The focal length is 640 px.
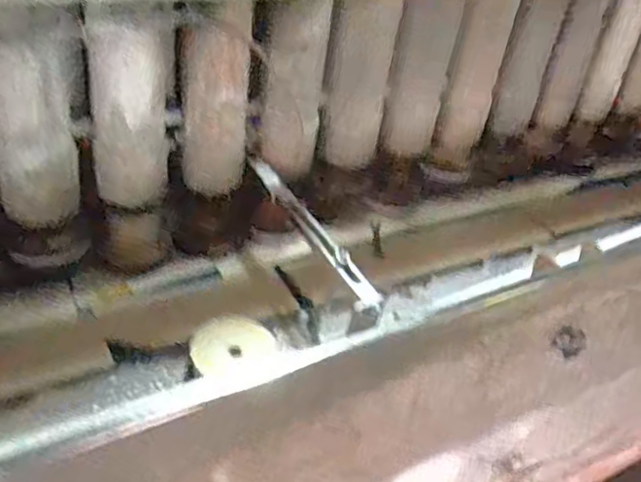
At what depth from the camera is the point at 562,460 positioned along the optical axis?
45.83 inches

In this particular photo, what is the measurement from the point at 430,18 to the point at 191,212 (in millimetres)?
514

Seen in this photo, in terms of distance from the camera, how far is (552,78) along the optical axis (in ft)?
4.346

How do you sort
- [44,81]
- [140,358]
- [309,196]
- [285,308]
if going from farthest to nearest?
[309,196], [285,308], [140,358], [44,81]

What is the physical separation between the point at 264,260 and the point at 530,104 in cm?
66.0

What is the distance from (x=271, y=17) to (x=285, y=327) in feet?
1.520

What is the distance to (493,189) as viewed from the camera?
52.73 inches

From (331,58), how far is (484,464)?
692mm

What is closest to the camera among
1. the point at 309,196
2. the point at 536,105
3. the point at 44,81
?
the point at 44,81

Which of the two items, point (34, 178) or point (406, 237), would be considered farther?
point (406, 237)

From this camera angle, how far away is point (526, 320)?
84.5 cm

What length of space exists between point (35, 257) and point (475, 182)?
0.871 meters

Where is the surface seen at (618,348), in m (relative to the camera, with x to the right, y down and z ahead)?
(0.470, 0.169, 1.016)

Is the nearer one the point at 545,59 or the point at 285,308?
the point at 285,308

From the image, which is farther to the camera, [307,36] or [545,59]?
[545,59]

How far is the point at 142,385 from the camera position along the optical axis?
867mm

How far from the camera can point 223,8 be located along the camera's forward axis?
81.9cm

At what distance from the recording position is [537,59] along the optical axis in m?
1.268

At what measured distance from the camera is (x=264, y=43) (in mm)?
947

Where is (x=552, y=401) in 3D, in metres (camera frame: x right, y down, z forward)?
(0.362, 0.251, 1.006)

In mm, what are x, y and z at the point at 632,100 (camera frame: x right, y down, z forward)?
(723, -325, 1490)

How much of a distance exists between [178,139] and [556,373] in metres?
0.671

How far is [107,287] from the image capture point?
39.38 inches
